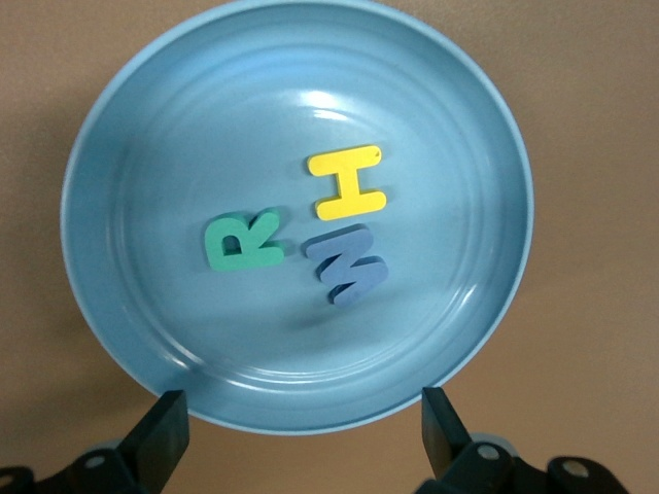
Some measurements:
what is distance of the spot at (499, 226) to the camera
0.188 m
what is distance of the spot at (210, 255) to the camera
0.178 m
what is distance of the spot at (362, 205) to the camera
0.177 m
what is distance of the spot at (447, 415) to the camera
0.125 m
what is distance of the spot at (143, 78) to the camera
0.139 m
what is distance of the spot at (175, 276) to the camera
0.185 m
